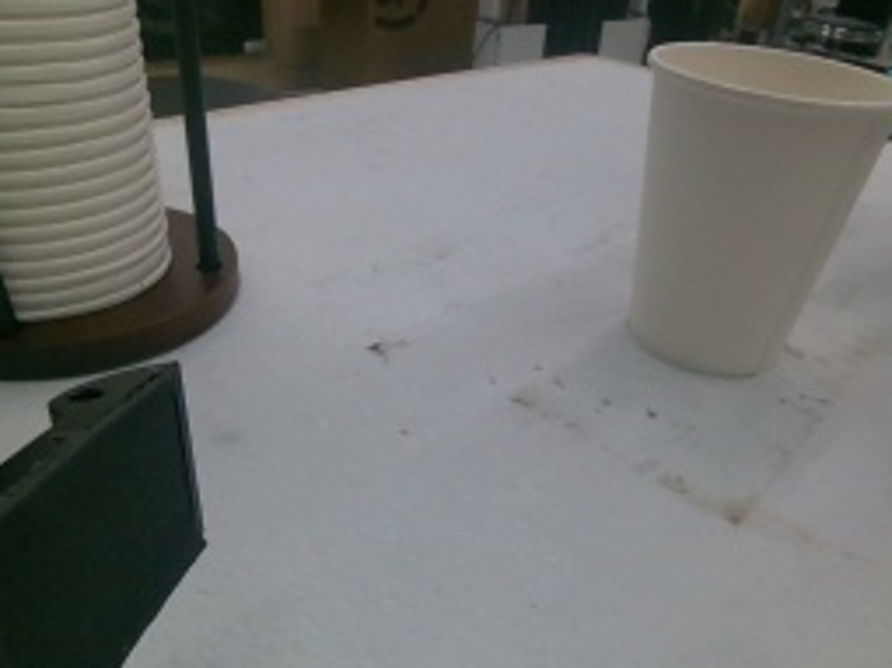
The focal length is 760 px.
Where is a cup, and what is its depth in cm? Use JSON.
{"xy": [750, 204], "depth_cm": 21.3}
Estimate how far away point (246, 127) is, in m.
0.415
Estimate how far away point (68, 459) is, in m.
0.070
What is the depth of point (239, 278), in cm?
27.4
